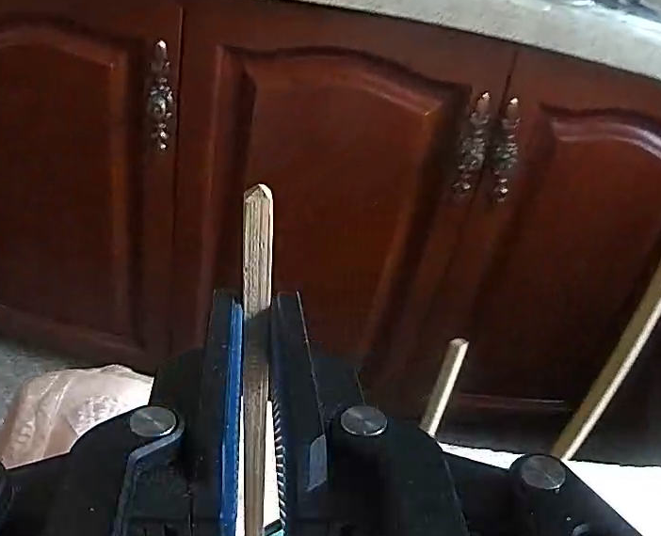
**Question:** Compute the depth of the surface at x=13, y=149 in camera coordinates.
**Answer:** Somewhere near 732mm.

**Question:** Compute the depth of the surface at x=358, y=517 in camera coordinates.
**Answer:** Somewhere near 76mm.

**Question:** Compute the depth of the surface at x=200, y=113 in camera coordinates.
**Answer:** Somewhere near 691mm.

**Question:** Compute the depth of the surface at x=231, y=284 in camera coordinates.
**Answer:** Somewhere near 857mm.

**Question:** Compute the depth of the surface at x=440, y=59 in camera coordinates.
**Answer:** Somewhere near 642mm.

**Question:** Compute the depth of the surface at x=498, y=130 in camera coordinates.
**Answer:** Somewhere near 694mm.

